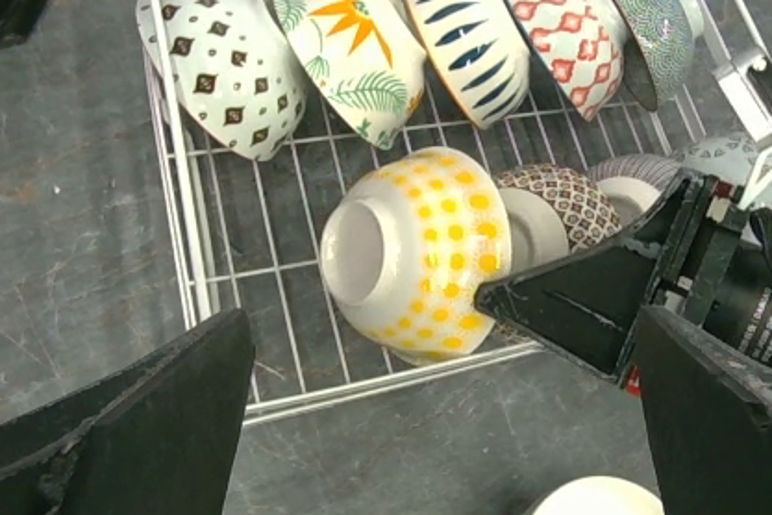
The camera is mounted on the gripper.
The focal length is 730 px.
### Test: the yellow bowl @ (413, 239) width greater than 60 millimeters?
Yep.

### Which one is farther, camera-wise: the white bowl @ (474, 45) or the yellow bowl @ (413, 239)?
The white bowl.

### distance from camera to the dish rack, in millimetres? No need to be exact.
486 millimeters.

